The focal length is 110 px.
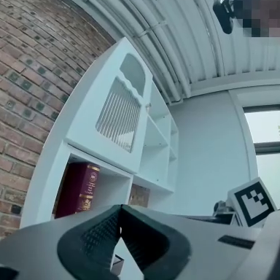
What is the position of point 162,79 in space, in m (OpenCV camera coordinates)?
(0.316, -0.824, 1.429)

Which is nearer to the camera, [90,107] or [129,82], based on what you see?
[90,107]

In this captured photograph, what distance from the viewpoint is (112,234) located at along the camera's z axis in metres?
0.076

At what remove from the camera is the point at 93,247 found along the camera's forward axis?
5.0cm

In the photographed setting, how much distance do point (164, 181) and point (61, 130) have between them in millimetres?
682

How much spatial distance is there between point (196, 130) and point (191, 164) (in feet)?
1.435

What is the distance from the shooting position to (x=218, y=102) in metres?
1.395

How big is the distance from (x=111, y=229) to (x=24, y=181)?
1.600 feet

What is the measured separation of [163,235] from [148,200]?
111.4 centimetres

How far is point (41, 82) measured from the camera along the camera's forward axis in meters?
0.382

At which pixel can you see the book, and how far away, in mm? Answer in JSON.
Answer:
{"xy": [79, 189], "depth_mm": 232}

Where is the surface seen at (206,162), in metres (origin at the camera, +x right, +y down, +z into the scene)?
(0.717, 0.223, 1.114)

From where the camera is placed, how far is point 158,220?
0.069 meters

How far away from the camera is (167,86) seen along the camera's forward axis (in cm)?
152.2

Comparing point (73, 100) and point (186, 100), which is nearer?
point (73, 100)

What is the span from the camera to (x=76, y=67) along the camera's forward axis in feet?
1.825

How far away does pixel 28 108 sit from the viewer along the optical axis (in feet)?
1.072

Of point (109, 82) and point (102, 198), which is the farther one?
point (102, 198)
